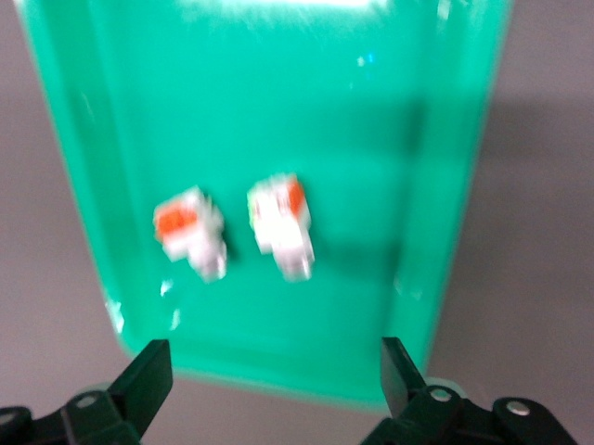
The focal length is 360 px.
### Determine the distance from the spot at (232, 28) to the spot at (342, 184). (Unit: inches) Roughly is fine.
5 inches

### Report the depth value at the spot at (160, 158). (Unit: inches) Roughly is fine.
11 inches

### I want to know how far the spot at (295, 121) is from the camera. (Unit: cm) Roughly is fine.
24 centimetres

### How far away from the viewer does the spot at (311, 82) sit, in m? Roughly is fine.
0.22 metres

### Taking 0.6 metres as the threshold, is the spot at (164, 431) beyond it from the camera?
Nope

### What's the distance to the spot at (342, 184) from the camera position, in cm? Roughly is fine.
25 centimetres

